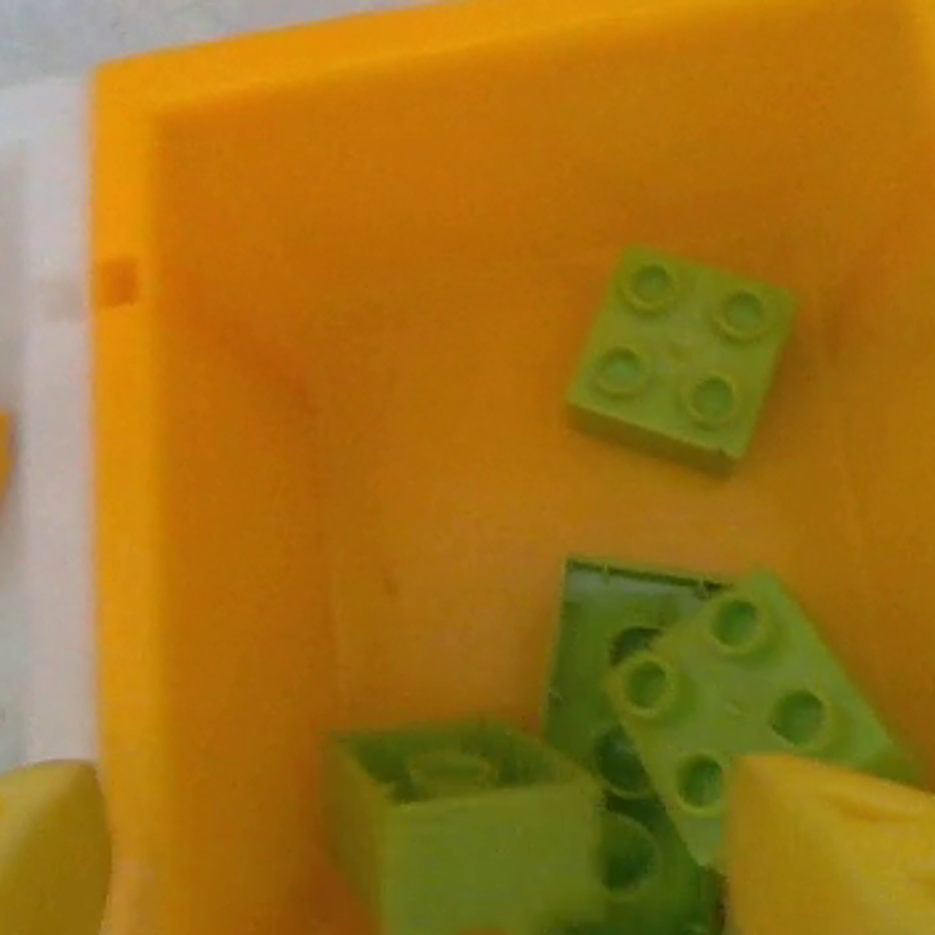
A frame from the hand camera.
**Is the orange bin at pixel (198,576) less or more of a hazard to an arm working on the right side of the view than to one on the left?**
less

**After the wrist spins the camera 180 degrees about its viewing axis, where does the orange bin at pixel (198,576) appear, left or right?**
right

